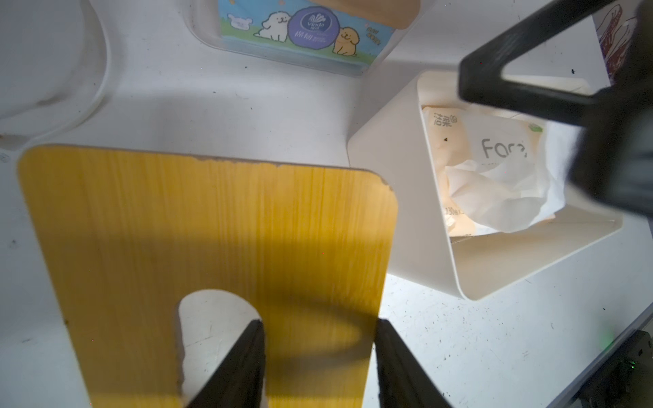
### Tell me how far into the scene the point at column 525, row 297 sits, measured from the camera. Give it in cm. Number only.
28.5

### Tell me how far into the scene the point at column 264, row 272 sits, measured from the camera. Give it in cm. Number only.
8.2

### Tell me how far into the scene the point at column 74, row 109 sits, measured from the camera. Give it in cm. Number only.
13.9

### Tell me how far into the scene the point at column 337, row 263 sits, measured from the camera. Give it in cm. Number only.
8.1

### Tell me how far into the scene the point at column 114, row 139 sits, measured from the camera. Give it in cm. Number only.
15.5

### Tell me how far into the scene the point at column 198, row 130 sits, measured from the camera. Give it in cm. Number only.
17.4

